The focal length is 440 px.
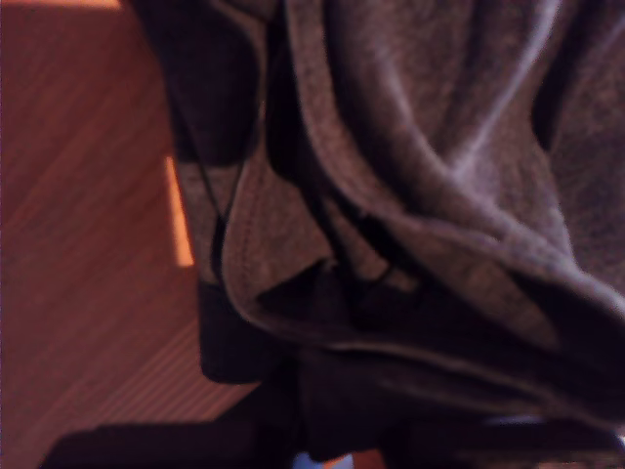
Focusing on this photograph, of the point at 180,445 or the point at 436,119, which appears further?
the point at 436,119

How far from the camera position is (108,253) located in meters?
0.116

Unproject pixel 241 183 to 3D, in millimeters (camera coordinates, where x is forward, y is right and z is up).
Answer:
(105, -19, 14)

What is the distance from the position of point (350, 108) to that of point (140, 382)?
0.106 m

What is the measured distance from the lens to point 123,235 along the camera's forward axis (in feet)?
0.373

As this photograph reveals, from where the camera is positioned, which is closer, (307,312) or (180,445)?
(180,445)

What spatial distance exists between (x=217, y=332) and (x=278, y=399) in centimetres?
4.0

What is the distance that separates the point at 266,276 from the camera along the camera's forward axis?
0.109 m

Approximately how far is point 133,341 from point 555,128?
0.129 metres

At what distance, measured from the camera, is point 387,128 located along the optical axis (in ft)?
0.310

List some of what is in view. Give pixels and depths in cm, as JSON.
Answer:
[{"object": "underwear", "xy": [440, 194], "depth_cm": 9.4}]

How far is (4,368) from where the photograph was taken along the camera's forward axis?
129mm

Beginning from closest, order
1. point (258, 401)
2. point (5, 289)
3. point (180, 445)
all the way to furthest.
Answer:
point (180, 445), point (258, 401), point (5, 289)

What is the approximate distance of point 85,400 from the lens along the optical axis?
5.49 inches

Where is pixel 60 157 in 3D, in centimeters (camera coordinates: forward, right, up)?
(10.1, -6.0, 2.0)

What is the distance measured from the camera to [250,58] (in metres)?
0.096

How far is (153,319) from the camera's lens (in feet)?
0.420
